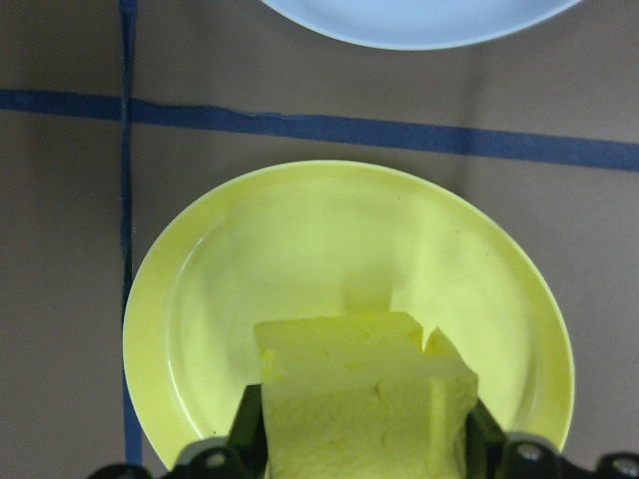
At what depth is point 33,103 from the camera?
0.211 m

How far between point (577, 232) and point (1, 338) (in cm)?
29.0

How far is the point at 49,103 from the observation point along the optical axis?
0.689ft

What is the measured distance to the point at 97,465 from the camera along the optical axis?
0.851 feet

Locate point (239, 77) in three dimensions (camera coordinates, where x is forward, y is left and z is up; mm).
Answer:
(192, 35, 67)

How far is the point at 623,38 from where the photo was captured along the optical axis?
16.7 centimetres

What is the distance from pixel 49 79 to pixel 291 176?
0.394ft

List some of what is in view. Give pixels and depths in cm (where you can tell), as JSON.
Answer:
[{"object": "yellow plate", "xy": [300, 250], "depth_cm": 20.3}, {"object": "block", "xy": [365, 383]}]

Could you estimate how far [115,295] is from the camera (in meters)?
0.229

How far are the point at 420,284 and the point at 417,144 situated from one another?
0.059m

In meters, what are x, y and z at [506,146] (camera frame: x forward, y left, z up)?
(0.182, -0.072, 0.037)

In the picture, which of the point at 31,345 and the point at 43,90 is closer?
the point at 43,90

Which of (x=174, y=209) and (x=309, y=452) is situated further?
(x=174, y=209)

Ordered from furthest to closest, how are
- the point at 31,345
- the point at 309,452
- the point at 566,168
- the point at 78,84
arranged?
the point at 31,345 → the point at 78,84 → the point at 566,168 → the point at 309,452

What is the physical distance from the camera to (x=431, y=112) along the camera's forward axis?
18.4 centimetres

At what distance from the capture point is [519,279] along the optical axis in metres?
0.187

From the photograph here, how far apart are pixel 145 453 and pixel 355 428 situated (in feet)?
0.560

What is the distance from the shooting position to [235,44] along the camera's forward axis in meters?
0.189
